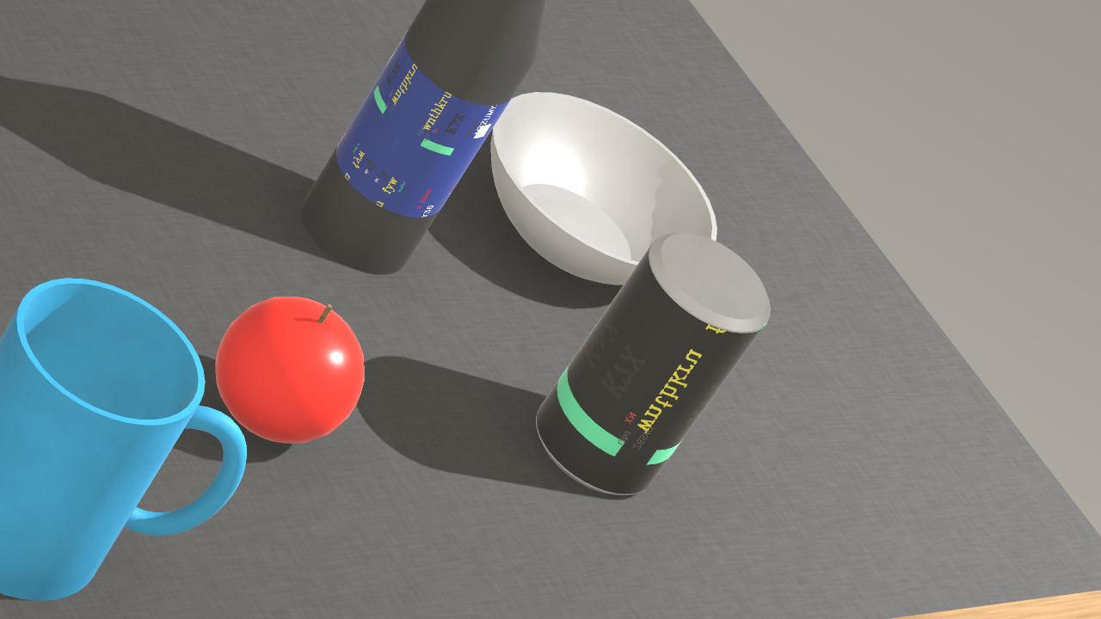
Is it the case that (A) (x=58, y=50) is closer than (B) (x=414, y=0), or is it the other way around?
(A) (x=58, y=50)

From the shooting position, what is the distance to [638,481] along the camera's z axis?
5.721 feet

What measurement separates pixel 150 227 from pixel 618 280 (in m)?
0.260

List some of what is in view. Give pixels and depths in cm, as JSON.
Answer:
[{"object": "mug", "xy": [88, 450], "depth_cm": 144.1}]

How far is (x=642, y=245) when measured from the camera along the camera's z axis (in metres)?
1.912

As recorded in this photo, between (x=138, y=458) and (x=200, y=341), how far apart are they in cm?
22.9

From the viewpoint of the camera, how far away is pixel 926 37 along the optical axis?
13.785ft

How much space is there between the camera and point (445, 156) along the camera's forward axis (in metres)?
1.742

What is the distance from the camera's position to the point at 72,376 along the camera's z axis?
1.520 meters

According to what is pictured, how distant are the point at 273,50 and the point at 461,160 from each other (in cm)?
18.5

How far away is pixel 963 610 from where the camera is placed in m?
0.955

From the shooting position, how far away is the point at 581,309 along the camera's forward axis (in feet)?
6.089

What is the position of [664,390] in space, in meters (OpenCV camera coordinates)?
(0.054, 0.038, 1.703)

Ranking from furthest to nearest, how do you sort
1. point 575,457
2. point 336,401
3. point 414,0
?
point 414,0, point 575,457, point 336,401

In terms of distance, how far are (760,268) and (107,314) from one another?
56.0 centimetres

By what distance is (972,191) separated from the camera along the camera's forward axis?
398.1cm

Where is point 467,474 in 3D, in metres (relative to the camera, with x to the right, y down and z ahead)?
(-0.039, 0.078, 1.705)
